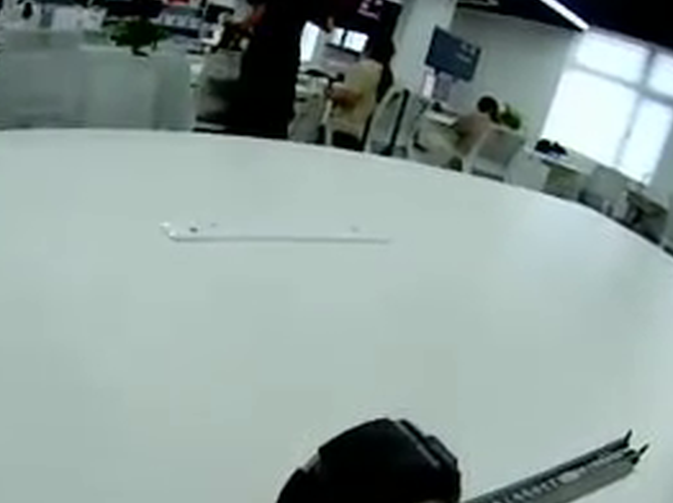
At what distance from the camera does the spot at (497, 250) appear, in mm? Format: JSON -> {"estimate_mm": 876}
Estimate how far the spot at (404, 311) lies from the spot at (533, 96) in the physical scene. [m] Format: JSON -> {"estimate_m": 6.481}
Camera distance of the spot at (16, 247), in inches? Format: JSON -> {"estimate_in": 18.6}
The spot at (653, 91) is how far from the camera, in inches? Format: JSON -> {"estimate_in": 206.4}
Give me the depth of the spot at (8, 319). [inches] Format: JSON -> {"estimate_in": 14.2}
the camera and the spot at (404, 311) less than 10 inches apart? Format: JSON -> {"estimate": false}
